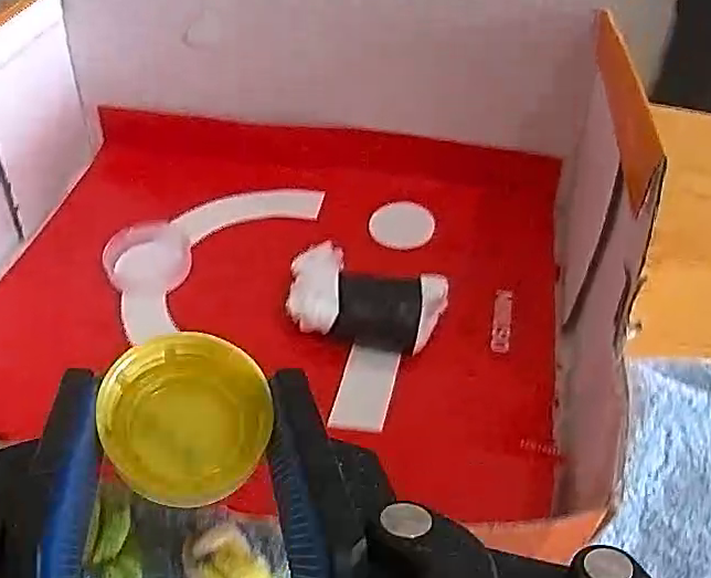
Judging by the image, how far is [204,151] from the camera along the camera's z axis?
366mm

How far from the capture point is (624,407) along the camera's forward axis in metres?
0.199

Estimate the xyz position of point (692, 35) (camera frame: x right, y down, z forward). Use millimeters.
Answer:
(693, -456, 1163)

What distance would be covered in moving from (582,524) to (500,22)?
21.6cm

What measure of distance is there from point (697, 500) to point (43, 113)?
356 mm

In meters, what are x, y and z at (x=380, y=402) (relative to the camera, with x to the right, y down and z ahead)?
(0.010, 0.043, 0.259)

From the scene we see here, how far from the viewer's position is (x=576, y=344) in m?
0.273

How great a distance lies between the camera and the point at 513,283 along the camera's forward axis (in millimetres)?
308

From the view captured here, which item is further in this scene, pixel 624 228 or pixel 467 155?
pixel 467 155

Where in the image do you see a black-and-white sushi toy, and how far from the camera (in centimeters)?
(368, 307), 27.5 centimeters

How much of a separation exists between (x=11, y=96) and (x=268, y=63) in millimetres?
131

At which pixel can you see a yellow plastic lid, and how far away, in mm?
(186, 421), 119 mm

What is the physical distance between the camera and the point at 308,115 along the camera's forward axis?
34.5 cm

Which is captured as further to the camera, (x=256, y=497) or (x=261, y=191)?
(x=261, y=191)

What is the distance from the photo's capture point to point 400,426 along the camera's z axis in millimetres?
251

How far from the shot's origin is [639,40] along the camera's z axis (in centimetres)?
127.5

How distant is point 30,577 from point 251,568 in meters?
0.143

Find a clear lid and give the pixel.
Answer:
[144, 258]

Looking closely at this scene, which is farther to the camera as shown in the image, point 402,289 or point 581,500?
point 402,289

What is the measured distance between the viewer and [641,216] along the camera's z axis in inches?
8.06
